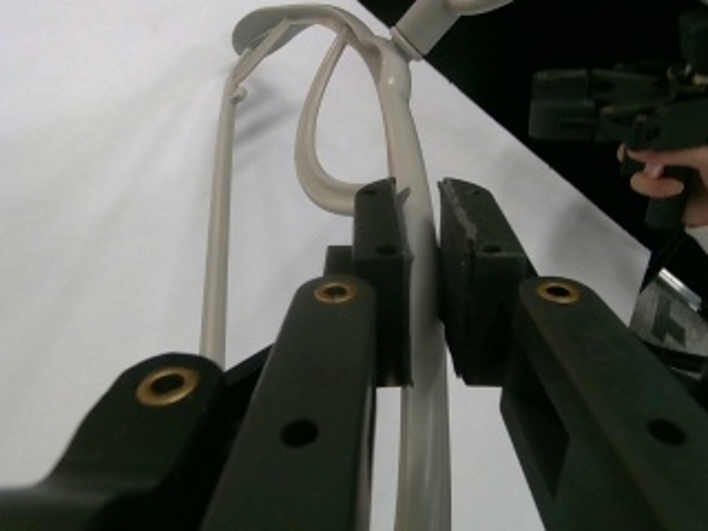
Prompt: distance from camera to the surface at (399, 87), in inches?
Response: 6.0 inches

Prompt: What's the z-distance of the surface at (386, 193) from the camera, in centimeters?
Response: 11.1 centimeters

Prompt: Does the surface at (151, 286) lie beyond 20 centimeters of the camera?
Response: yep

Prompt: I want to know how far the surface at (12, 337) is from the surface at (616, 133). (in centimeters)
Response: 33.7 centimeters

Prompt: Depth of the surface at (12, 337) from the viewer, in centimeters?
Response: 21.8 centimeters

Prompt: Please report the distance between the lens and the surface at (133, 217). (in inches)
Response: 10.4 inches

